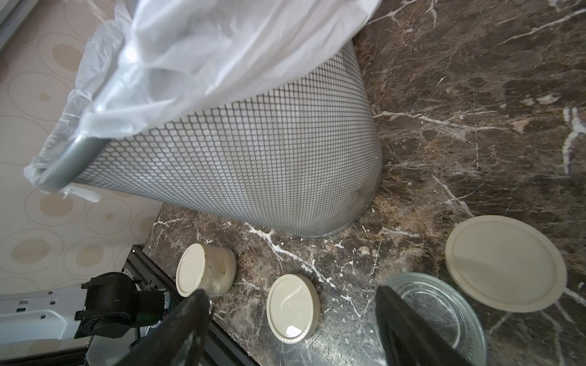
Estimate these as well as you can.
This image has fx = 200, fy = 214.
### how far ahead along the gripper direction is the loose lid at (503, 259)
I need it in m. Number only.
0.078

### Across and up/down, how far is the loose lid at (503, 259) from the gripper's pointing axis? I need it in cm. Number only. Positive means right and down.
+19.4, +5.6

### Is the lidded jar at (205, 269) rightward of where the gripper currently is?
no

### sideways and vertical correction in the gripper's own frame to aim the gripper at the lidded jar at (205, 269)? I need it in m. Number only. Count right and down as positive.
-0.141, +0.176

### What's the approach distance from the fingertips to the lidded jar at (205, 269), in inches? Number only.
6.8

